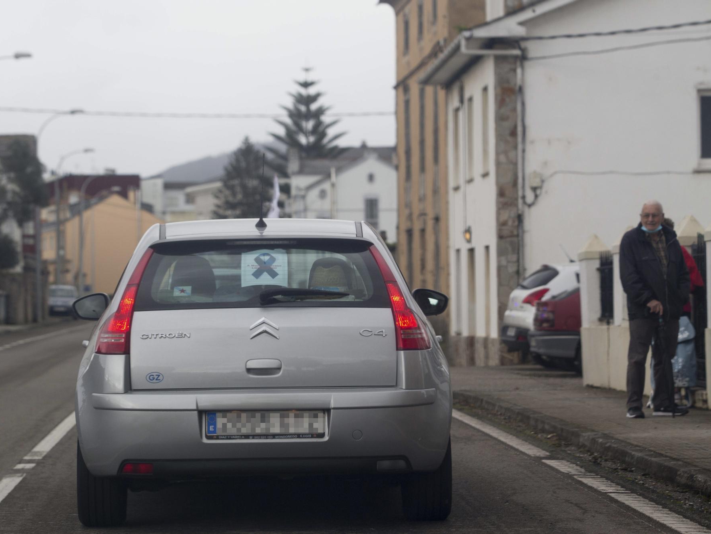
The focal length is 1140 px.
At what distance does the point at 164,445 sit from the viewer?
526cm

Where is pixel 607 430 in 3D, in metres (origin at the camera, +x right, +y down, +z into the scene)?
(2.04, 1.32, 9.25)

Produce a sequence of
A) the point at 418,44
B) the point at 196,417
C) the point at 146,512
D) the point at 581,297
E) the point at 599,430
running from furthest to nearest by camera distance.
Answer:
1. the point at 418,44
2. the point at 581,297
3. the point at 599,430
4. the point at 146,512
5. the point at 196,417

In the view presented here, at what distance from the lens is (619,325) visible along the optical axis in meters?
13.3

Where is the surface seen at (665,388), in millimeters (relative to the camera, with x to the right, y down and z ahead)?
(2761, 1080, 10169)

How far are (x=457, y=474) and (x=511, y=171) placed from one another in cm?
1547

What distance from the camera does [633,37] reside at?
74.5 ft

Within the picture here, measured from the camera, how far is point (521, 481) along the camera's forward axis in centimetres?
731

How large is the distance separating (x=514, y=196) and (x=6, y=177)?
38.8 metres

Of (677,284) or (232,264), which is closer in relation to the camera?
(232,264)

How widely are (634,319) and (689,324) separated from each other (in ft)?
3.37

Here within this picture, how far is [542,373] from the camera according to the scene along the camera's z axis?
1765 cm

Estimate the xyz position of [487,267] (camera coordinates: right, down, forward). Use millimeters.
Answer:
(2877, 9, 24802)

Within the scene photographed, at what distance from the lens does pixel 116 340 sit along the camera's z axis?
5400 mm

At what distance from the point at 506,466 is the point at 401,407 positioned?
114 inches

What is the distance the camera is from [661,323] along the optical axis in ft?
32.5

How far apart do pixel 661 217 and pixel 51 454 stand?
217 inches

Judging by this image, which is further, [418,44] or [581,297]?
[418,44]

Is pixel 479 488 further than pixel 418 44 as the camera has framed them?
No

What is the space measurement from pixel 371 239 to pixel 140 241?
3.82 feet

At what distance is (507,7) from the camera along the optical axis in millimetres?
24319

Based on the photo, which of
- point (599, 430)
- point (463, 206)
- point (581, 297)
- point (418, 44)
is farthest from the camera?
point (418, 44)

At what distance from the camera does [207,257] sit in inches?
222
